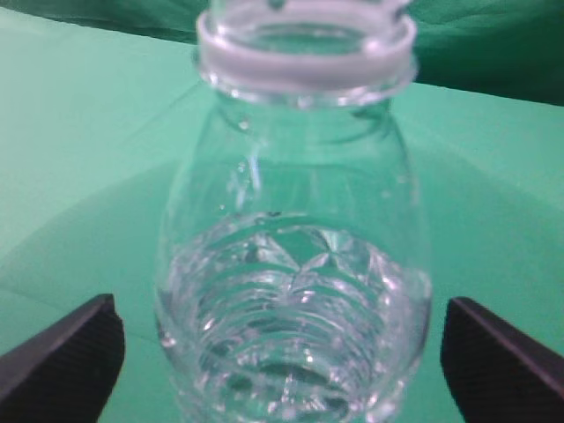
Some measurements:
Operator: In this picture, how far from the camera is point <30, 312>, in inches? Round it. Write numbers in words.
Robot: Nine inches.
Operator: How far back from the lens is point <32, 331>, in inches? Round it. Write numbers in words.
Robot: Eight inches.
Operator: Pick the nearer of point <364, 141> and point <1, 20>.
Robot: Point <364, 141>.
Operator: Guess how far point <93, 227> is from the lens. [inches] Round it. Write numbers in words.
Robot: Eleven inches.
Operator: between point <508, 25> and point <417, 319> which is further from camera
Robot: Point <508, 25>.
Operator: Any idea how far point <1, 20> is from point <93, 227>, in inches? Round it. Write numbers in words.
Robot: Eighteen inches.
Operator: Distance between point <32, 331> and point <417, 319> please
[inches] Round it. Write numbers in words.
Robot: Seven inches.
